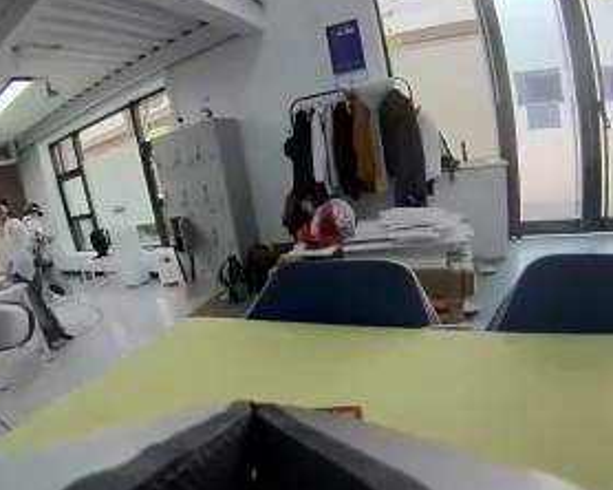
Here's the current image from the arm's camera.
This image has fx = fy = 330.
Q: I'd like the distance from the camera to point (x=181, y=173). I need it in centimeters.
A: Roughly 316.5 centimeters.
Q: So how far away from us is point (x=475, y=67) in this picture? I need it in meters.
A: The depth is 2.689 meters.
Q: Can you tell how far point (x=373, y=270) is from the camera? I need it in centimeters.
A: 61.5 centimeters, roughly.
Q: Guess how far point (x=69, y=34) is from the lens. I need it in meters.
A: The depth is 2.207 meters.
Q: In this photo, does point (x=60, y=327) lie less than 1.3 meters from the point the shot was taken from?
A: No
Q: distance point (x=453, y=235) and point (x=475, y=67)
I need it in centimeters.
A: Around 182.9 centimeters, point to point.
